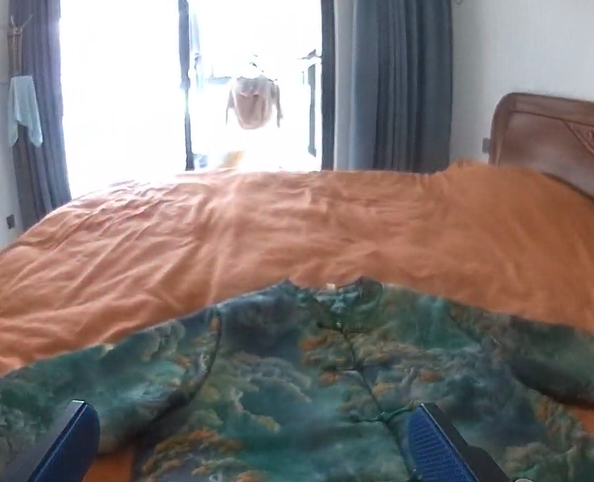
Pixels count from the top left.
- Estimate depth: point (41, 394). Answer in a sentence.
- From the viewpoint of this photo, point (41, 394) is 13.2 inches away.
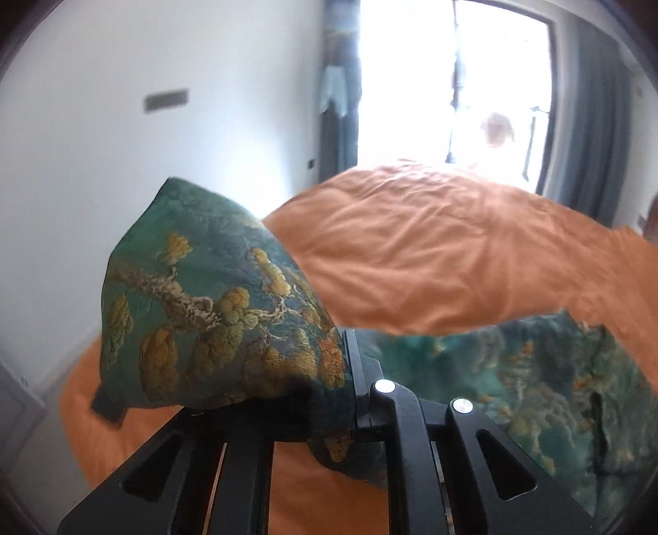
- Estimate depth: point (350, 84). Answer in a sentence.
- From the viewpoint of this photo, point (350, 84) is 71.3 inches away.
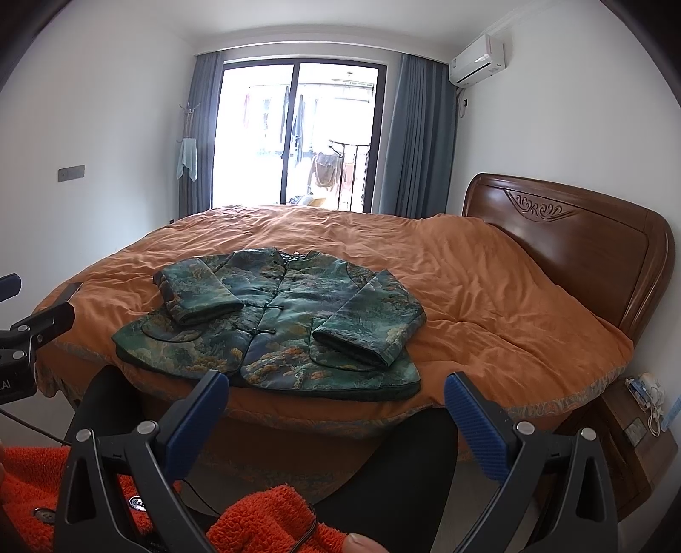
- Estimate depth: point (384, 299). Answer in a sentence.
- From the viewpoint of this photo, point (384, 299) is 24.2 inches away.
